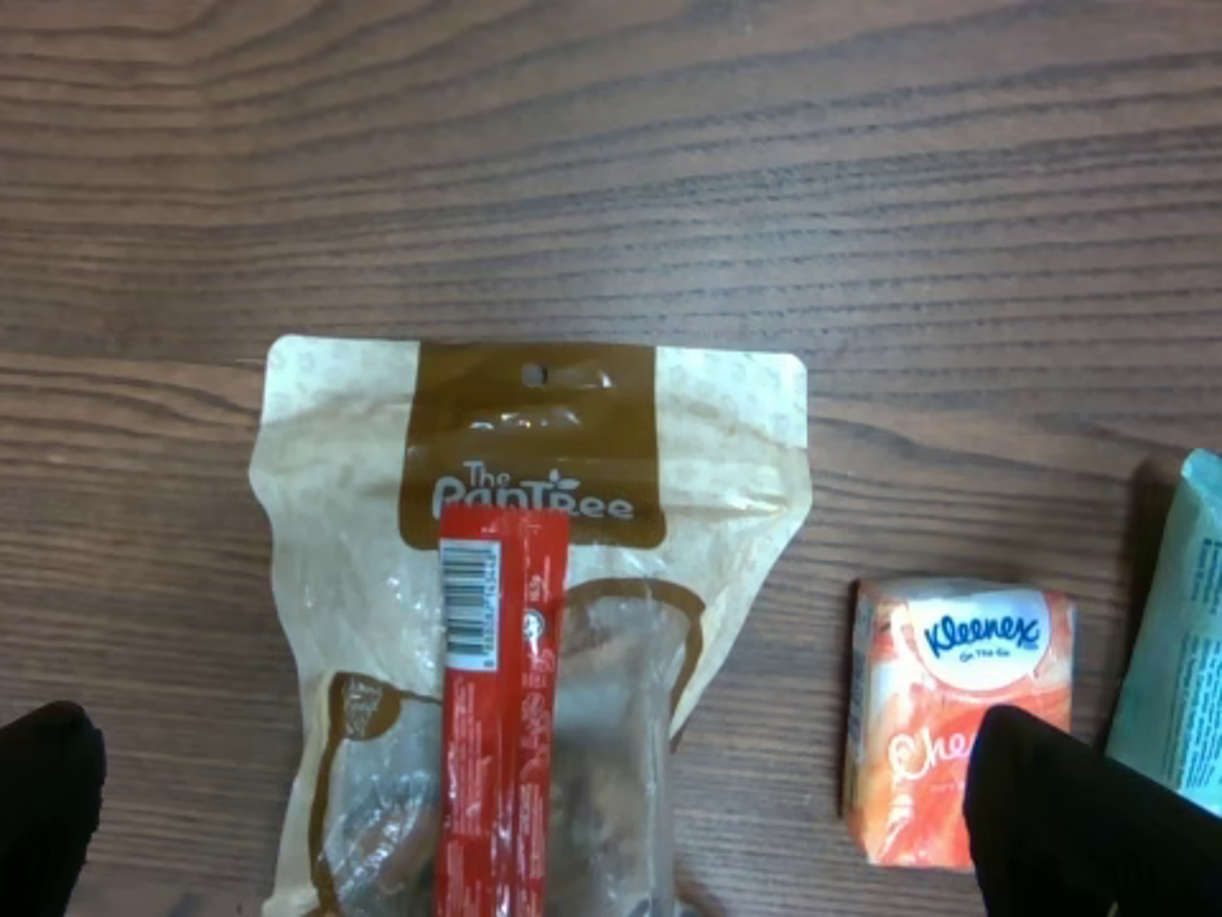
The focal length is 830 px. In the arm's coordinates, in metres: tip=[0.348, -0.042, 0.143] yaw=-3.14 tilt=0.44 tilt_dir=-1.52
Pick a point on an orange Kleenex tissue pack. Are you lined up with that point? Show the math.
Orange Kleenex tissue pack: pixel (961, 648)
Spot straight below the gripper: (531, 587)
Gap right in the image ~ 0.114 m
Gap up in the image ~ -0.016 m
Image right, in the arm's axes = (cos(yaw), sin(yaw)) = (cos(-3.14), sin(-3.14)) = (-1.000, -0.002)
Image up, in the arm's axes = (-sin(yaw), cos(yaw)) = (0.002, -1.000)
Move = gap right * image right + gap up * image up = 0.114 * (-1.000, -0.002) + (-0.016) * (0.002, -1.000) = (-0.114, 0.016) m
Goal = tip + move = (0.348, -0.042) + (-0.114, 0.016) = (0.234, -0.026) m
Length of the move = sqrt((-0.114)**2 + 0.016**2) = 0.115 m
Lined up (within 0.02 m)? 0.115 >= 0.02, so no
